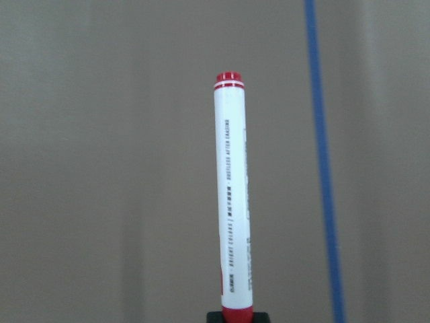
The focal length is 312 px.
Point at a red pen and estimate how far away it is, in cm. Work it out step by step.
Pixel: (233, 195)
Edges: (218, 197), (248, 196)
Apparent size = sqrt((248 - 218)**2 + (197 - 196)**2) = 30 px
True size ~ 1.4 cm
Depth = focal length * true size / apparent size = 312 * 1.4 / 30 = 14.6 cm
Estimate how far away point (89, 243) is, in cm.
30.0
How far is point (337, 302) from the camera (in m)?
0.275
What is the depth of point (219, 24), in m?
0.328
